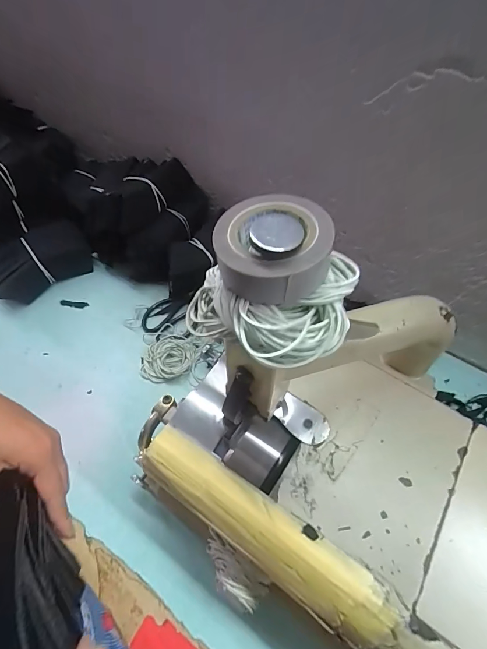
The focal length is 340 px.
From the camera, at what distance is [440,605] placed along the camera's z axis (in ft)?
0.834

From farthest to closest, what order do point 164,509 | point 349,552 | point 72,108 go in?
point 72,108 > point 164,509 > point 349,552

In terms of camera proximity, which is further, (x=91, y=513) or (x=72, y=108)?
(x=72, y=108)

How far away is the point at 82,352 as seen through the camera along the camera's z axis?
535mm

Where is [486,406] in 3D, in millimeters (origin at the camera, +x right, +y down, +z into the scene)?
(350, 119, 483)

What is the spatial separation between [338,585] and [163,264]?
48.2cm

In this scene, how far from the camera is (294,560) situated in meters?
0.273

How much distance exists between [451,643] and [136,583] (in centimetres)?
31.0

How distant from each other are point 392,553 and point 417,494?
0.054m

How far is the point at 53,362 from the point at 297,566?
45.1cm

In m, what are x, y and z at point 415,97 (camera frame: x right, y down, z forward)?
(0.171, -0.225, 0.332)

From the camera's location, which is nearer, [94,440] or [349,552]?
[349,552]

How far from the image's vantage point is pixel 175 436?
32.5 centimetres

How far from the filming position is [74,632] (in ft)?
0.716

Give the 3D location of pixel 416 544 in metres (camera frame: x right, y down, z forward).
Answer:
(0.142, 0.181, 0.276)

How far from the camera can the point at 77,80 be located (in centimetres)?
58.7

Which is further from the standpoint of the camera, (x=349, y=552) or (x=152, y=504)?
(x=152, y=504)

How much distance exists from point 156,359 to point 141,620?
11.93 inches

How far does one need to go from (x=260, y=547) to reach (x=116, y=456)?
0.246m

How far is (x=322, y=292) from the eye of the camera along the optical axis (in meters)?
0.158

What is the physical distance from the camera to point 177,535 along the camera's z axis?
1.311 feet

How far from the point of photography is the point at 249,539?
0.940 ft

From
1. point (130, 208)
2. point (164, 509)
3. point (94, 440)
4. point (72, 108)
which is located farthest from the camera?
point (72, 108)
